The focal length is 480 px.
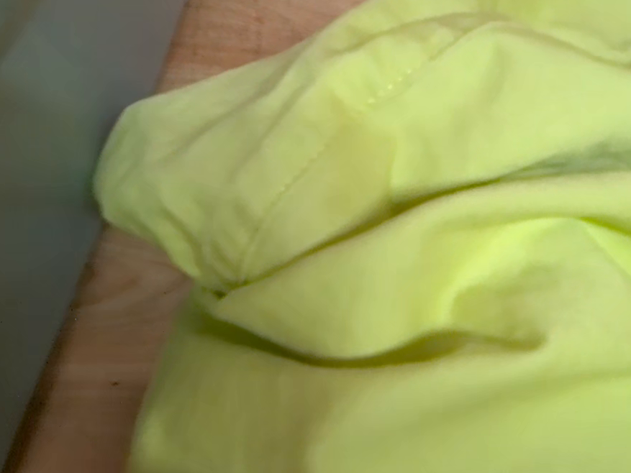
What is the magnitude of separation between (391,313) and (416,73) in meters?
0.053

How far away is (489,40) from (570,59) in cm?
1.9

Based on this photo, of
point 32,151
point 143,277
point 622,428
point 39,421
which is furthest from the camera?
point 143,277

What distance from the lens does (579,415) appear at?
0.097 m

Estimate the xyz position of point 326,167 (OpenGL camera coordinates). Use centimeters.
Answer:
(0.3, 1.5, -11.3)

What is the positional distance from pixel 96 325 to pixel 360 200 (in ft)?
0.365

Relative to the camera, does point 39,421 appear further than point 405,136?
Yes

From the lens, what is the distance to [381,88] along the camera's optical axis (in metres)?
0.116

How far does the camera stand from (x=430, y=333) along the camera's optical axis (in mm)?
103

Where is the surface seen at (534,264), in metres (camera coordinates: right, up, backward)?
(0.047, -0.006, -0.104)

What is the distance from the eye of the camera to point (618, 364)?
0.099 metres

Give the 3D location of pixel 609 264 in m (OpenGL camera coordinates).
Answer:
(0.063, -0.006, -0.104)

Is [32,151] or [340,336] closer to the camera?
[340,336]

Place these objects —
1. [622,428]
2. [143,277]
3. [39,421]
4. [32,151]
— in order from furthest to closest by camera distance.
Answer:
[143,277], [39,421], [32,151], [622,428]

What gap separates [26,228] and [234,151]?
62 mm

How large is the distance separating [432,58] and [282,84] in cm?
3.6

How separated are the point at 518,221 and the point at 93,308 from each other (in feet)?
0.471

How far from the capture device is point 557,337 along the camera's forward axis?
9.6 cm

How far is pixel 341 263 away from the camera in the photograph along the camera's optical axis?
103 mm

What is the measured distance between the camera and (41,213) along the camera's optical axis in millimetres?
137

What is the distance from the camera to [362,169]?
0.372ft

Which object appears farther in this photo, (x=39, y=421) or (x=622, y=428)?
(x=39, y=421)

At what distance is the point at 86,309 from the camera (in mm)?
172
